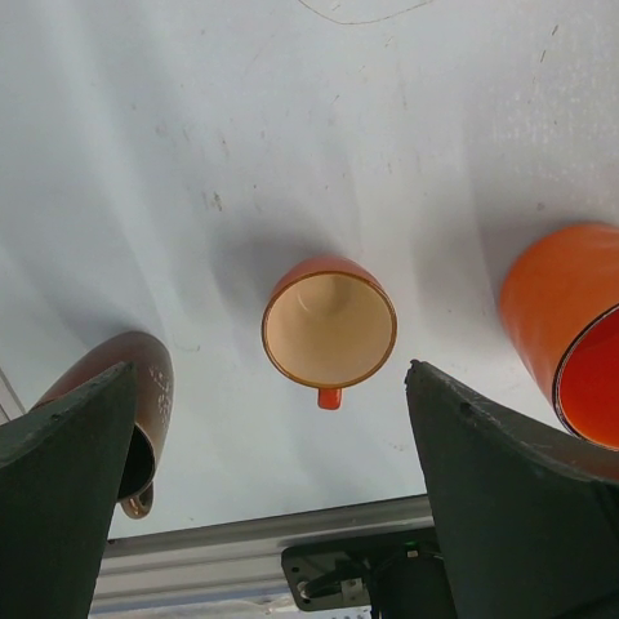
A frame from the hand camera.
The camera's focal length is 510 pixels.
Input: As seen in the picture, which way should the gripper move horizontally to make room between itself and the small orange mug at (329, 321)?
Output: left
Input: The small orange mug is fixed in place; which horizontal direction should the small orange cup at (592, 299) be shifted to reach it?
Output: left
